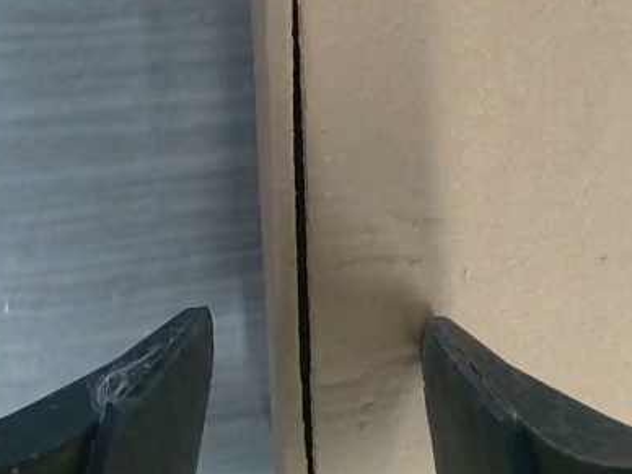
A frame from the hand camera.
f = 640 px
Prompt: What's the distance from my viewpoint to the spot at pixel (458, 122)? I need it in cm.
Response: About 14.5 cm.

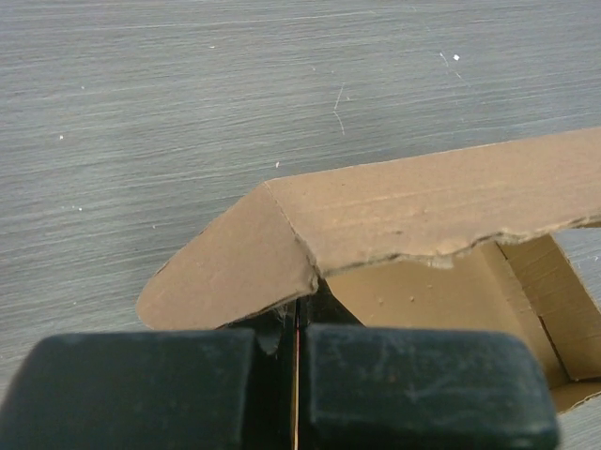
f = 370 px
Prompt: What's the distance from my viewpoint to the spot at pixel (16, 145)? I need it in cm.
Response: About 32.9 cm.

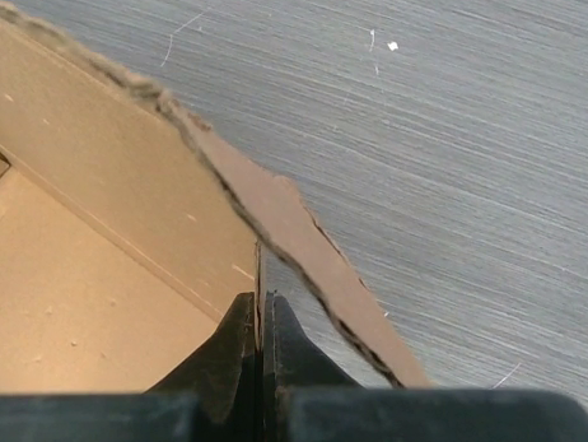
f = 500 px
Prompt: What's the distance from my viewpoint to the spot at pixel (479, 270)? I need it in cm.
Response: About 36.2 cm.

